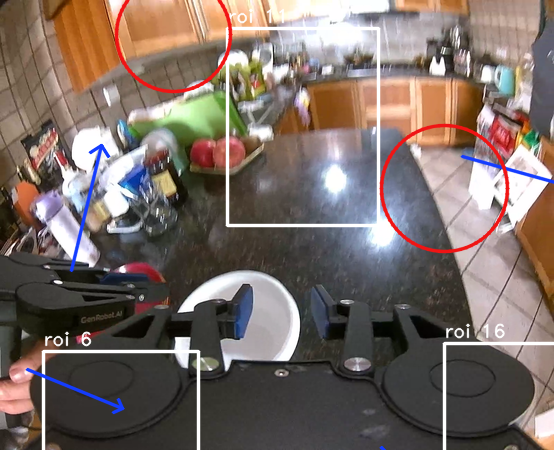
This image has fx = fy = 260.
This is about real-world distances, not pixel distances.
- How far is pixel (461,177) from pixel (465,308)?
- roughly 89.8 inches
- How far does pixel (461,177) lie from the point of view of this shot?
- roughly 75.9 inches
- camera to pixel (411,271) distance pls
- roughly 11.9 inches
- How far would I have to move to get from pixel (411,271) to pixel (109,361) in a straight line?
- roughly 13.0 inches
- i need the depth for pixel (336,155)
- roughly 22.4 inches
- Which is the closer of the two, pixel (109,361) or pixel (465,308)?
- pixel (109,361)
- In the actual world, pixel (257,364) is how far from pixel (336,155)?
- roughly 22.2 inches
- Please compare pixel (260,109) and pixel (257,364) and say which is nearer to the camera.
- pixel (257,364)
